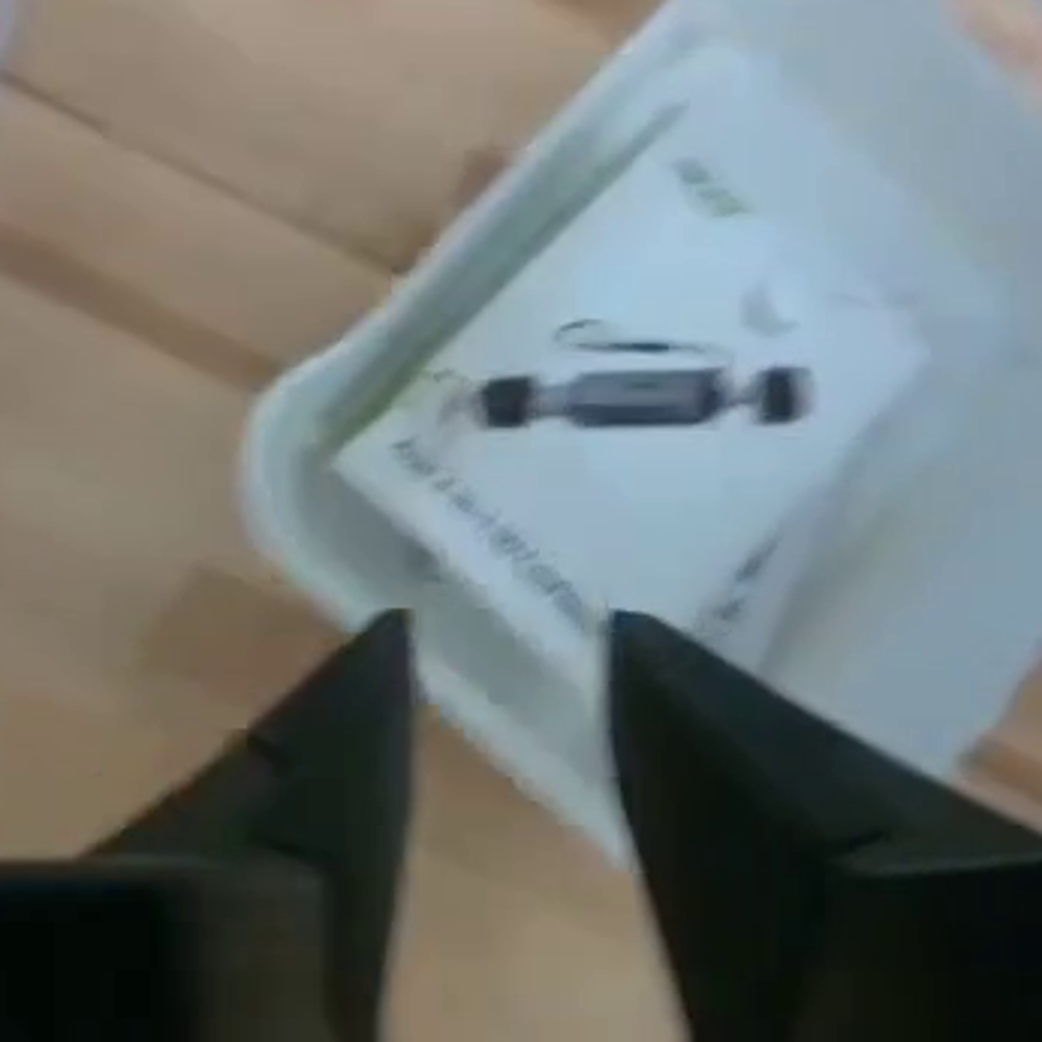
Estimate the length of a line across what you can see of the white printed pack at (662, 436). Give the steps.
True size ≈ 11.6 cm
Opposite edges: (497, 614), (833, 253)
Apparent size = √((833 - 497)² + (614 - 253)²) = 493 px
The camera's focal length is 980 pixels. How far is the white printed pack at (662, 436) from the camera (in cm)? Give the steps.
Depth = focal length · true size / apparent size = 980 · 11.6 / 493 = 23.1 cm
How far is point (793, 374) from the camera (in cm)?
22.7
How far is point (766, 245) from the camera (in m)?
0.23
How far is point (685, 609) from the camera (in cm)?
22.3
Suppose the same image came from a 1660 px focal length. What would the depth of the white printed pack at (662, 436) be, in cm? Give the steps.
Depth = focal length · true size / apparent size = 1660 · 11.6 / 493 = 39.1 cm
